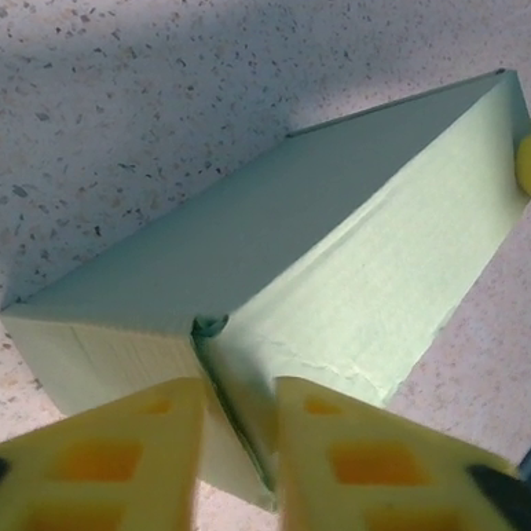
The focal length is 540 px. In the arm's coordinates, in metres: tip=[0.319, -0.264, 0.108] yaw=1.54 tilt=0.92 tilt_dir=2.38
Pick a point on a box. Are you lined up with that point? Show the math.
Box: at (339, 238)
Going straight down, the gripper lands at: (235, 406)
Offset right in the picture ~ 0.023 m
Offset up in the picture ~ 0.031 m
Picture right, in the arm's axes = (cos(yaw), sin(yaw)) = (cos(1.54), sin(1.54)) = (0.031, 1.000)
Picture up, in the arm's axes = (-sin(yaw), cos(yaw)) = (-1.000, 0.031)
Move = offset right * picture right + offset up * picture up = 0.023 * (0.031, 1.000) + 0.031 * (-1.000, 0.031) = (-0.030, 0.024) m
New position = tip + move = (0.319, -0.264) + (-0.030, 0.024) = (0.289, -0.240) m
Length of the move = sqrt((-0.030)**2 + 0.024**2) = 0.038 m
Lined up (within 0.02 m)? 0.038 >= 0.02, so no
